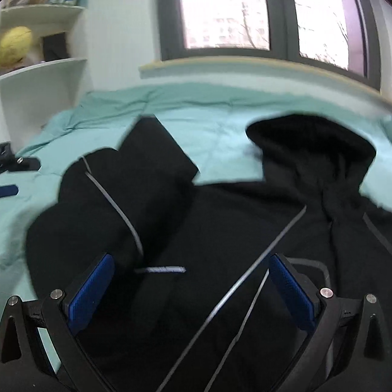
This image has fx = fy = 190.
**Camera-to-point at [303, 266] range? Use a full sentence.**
The point at [303, 266] appears at a camera distance of 15.8 centimeters.

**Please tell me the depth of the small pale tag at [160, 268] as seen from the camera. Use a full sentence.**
The small pale tag at [160, 268] sits 16.9 centimeters from the camera.

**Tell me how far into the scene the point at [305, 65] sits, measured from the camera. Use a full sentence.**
The distance from the camera to the point at [305, 65] is 57.1 centimeters.

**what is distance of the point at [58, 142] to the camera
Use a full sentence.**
Measured from the camera, the point at [58, 142] is 51.9 centimeters away.

